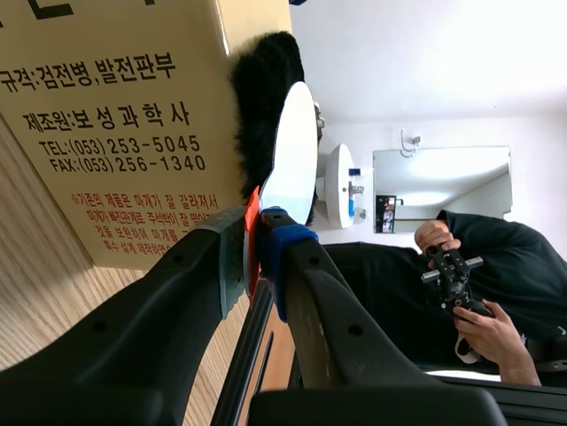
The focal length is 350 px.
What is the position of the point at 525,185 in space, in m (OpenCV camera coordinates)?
(1.456, -0.160, 2.103)

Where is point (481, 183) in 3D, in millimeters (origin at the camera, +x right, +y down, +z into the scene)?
(1358, -196, 2424)

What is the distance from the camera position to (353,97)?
6.935 feet

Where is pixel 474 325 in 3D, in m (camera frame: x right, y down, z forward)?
(0.357, 0.220, 0.659)

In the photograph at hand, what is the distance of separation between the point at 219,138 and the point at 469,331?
2.325 feet

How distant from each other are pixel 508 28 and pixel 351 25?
25.62 inches

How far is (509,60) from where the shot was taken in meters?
1.621

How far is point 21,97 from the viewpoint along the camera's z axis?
0.427 ft

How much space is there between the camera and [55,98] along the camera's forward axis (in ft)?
0.417

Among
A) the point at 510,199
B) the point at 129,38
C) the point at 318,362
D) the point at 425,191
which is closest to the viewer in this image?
the point at 318,362

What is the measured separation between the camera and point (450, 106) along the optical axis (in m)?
2.100

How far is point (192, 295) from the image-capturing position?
84mm

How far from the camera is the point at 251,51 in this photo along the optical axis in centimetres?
12.4

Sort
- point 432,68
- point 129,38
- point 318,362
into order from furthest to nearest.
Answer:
1. point 432,68
2. point 129,38
3. point 318,362

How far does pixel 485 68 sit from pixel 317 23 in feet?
2.912

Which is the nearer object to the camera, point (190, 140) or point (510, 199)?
point (190, 140)

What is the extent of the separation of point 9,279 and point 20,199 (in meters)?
0.035

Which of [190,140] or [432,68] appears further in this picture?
[432,68]

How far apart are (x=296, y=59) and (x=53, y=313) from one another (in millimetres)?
168

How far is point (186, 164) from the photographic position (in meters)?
0.132

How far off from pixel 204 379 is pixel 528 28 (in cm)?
177.3

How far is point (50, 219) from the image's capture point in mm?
166

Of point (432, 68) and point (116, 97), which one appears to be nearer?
point (116, 97)
